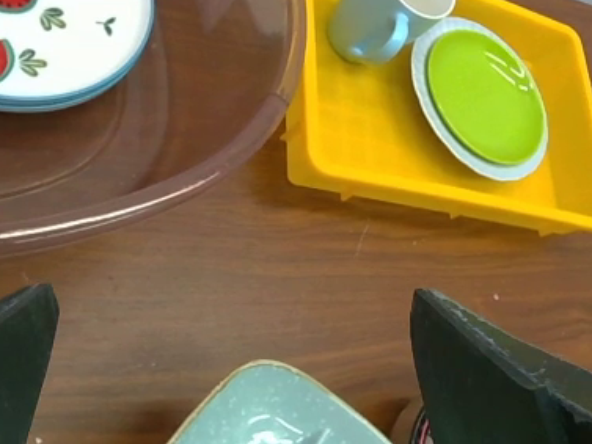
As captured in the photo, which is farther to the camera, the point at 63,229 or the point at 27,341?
the point at 63,229

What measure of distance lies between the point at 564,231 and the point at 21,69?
53.2 cm

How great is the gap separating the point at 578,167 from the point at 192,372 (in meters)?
0.48

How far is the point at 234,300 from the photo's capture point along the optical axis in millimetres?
467

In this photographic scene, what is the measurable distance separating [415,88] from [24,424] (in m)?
0.51

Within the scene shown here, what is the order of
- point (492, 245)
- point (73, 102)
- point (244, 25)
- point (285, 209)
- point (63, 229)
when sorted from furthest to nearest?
point (492, 245), point (285, 209), point (244, 25), point (73, 102), point (63, 229)

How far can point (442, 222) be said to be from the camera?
1.970ft

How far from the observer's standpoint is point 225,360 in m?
0.45

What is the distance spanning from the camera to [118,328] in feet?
1.37

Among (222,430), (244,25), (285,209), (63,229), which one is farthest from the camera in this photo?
(285,209)

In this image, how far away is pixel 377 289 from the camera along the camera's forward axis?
21.19 inches

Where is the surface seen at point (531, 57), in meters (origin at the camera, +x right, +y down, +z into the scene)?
(0.276, -0.194, 0.723)

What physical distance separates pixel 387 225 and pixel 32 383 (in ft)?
1.50

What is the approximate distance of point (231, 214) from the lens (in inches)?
19.21

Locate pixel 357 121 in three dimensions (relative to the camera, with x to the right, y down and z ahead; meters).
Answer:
(0.057, -0.095, 0.578)

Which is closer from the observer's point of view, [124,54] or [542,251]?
[124,54]

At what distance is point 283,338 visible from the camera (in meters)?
0.48

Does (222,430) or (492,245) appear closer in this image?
(222,430)

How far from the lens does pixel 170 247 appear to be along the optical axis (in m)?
0.45

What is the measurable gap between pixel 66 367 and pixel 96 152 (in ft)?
0.51

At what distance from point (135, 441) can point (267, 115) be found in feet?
0.77

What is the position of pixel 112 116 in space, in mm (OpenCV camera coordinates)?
(-140, -80, 457)

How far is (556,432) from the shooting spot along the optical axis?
0.08 metres
